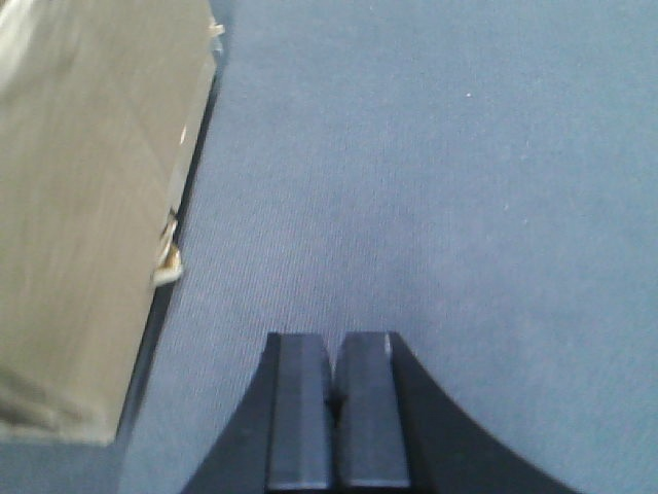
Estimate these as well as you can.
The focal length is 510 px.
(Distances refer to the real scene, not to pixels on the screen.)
The direct distance between pixel (514, 371) and pixel (523, 160) works out to 17.0 cm.
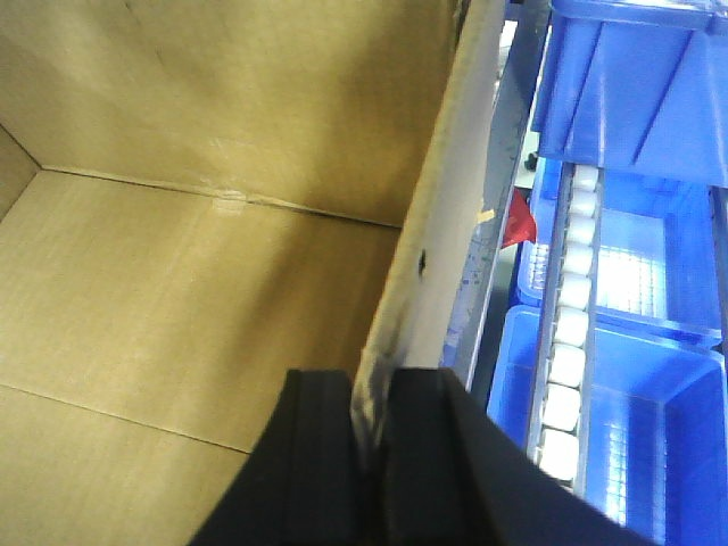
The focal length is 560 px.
The direct distance between pixel (537, 514) and pixel (538, 129) works out to 55.7 cm.
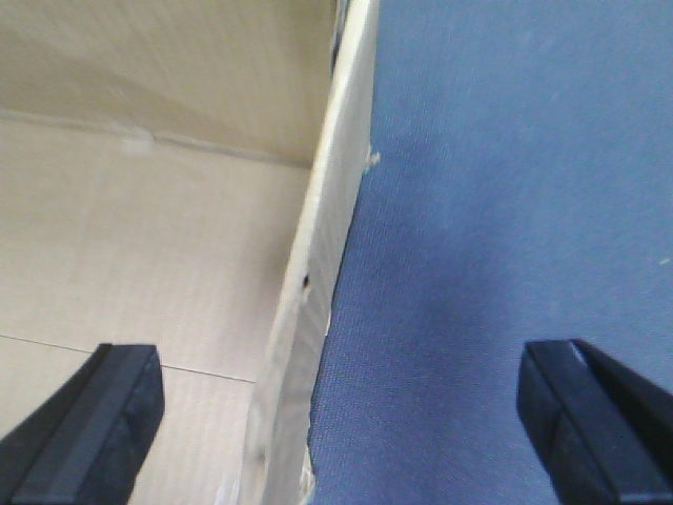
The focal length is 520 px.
The direct distance between pixel (464, 168) and pixel (628, 471) works out to 30.9 cm.
